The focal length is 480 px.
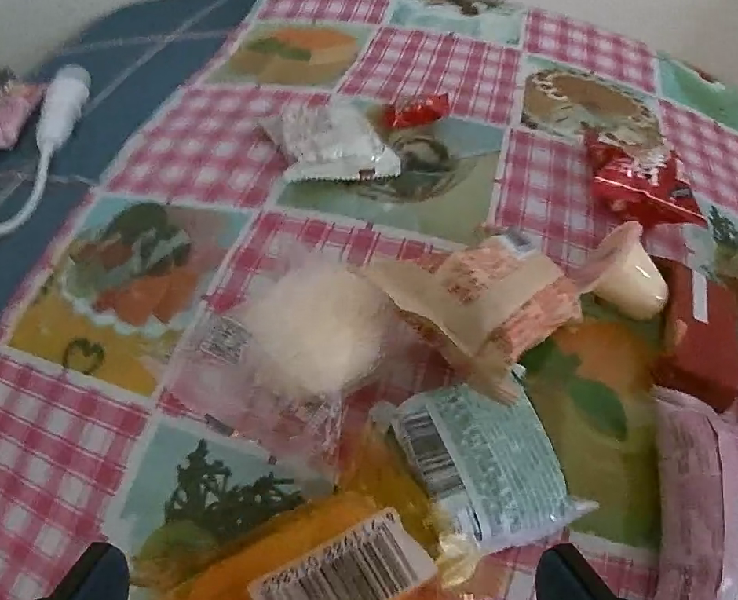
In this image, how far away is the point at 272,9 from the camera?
41.8 centimetres

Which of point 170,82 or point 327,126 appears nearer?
point 327,126

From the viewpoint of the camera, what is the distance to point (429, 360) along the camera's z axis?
0.688 ft

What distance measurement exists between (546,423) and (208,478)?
0.145 m

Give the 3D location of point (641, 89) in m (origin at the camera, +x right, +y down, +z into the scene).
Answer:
(0.237, -0.198, 0.348)

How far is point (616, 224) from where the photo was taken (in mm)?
260

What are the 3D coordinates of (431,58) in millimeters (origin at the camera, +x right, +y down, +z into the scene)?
(53, -202, 361)

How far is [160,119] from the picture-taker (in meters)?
0.331

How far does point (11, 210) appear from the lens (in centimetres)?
29.1

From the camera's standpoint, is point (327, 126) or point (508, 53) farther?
point (508, 53)

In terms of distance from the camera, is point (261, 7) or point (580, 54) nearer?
point (580, 54)

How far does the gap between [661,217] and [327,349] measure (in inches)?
8.12

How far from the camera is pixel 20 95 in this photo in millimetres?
352

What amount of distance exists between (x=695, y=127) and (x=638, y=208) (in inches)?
7.34

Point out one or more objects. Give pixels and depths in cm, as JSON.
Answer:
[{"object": "pale green packet", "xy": [479, 467], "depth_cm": 15.5}, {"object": "red wrapped sweet", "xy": [642, 179], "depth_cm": 23.5}, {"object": "red box", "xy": [697, 342], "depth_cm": 18.7}, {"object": "white fluffy snack", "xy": [316, 333], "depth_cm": 16.7}, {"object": "pink packet", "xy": [709, 505], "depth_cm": 13.7}, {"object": "pink sachet", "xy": [5, 109], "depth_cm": 33.5}]

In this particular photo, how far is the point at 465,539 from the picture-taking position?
14.4 cm

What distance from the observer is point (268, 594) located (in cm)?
11.6

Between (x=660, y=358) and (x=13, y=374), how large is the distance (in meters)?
0.330
